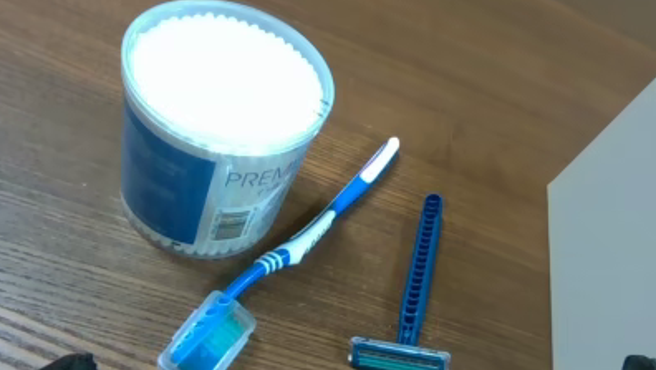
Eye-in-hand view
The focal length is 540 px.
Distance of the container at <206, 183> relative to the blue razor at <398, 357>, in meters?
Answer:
0.112 m
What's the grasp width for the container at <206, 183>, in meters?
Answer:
0.072 m
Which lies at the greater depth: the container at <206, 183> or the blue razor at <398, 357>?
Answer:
The blue razor
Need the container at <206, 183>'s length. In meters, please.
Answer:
0.108 m
